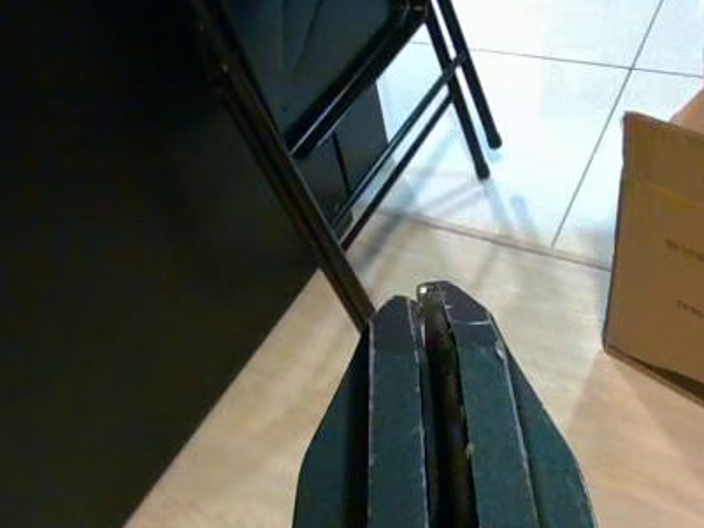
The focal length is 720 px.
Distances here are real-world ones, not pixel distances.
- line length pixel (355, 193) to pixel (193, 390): 13.9 inches
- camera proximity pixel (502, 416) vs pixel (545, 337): Pixel (502, 416)
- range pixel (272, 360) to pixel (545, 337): 14.8 inches
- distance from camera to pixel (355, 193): 41.1 inches
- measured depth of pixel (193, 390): 37.6 inches
